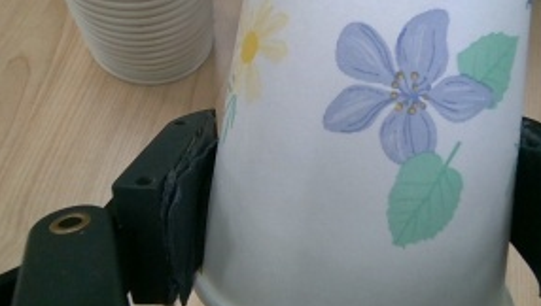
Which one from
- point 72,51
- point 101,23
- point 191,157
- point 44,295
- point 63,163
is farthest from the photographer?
point 72,51

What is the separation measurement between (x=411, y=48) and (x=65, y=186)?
0.199m

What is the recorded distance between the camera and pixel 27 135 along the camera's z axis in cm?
22.4

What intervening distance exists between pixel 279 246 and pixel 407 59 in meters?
0.039

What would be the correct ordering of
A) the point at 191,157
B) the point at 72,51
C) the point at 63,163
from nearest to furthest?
the point at 191,157, the point at 63,163, the point at 72,51

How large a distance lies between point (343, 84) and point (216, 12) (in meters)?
0.217

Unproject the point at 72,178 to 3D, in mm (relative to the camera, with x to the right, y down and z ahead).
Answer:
(-99, 13, 217)

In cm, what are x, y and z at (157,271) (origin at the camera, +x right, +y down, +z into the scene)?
(-2.0, 2.1, 7.7)

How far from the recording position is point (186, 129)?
0.094m

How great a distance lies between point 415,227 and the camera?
0.222 ft

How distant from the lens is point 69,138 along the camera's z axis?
0.738ft

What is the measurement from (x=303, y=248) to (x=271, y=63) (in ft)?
0.107

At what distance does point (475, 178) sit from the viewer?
0.069 meters

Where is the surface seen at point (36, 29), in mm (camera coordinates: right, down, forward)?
(-135, -72, 247)

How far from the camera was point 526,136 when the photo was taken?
83mm

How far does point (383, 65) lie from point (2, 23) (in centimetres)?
25.7

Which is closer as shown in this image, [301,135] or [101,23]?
[301,135]

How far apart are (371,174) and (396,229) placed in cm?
1.0

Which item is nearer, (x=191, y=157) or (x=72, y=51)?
(x=191, y=157)

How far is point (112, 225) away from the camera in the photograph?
72 mm

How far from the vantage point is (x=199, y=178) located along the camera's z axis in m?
0.087

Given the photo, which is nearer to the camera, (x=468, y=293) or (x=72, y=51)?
(x=468, y=293)

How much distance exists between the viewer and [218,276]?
83 millimetres
